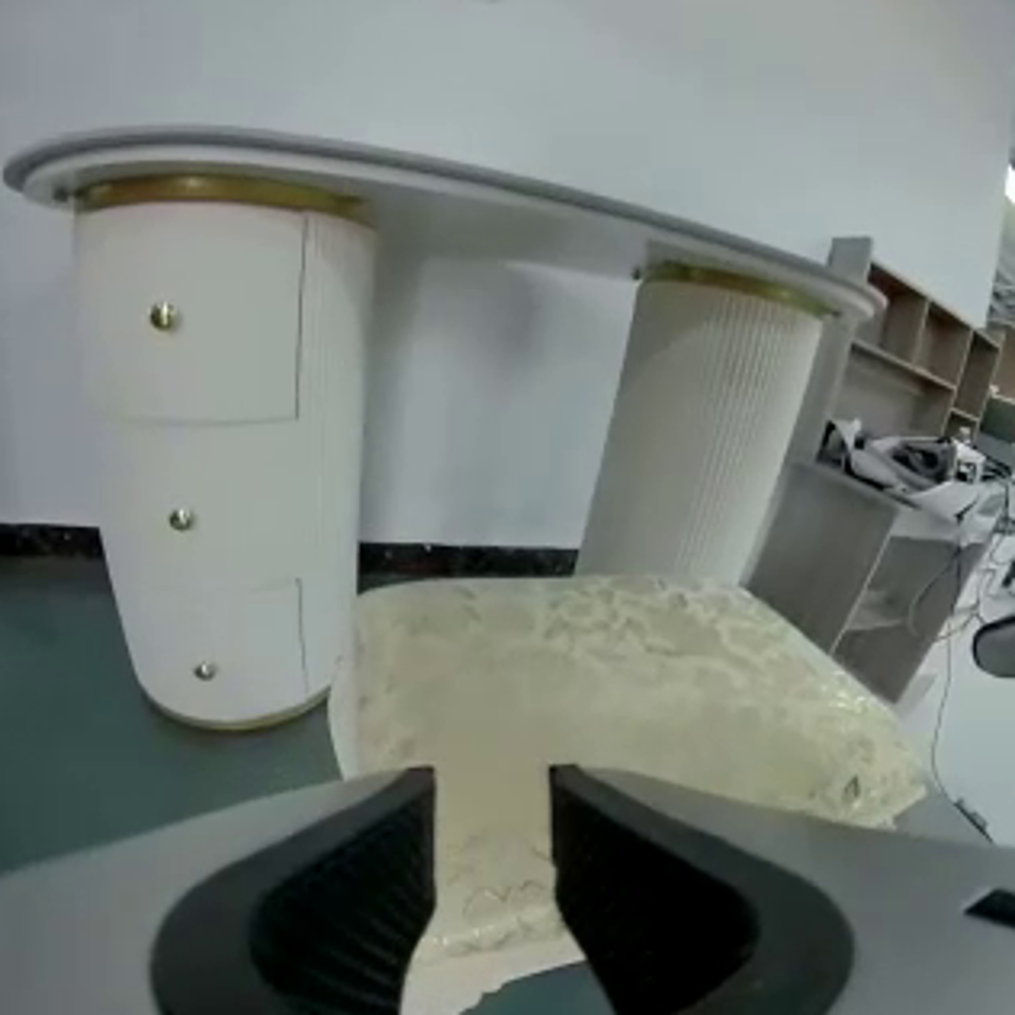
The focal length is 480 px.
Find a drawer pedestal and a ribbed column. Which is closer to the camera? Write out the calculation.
Drawer pedestal: at (226, 457), depth ≈ 48.1 cm
Ribbed column: at (705, 432), depth ≈ 61.4 cm
Comparison: 48.1 < 61.4
Closer: drawer pedestal
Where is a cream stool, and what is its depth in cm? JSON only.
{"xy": [602, 679], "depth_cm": 26.3}
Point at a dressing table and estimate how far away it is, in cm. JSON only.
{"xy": [432, 191], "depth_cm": 39.5}
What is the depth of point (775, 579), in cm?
127.3
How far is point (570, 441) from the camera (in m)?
1.089
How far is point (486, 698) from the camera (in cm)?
24.3
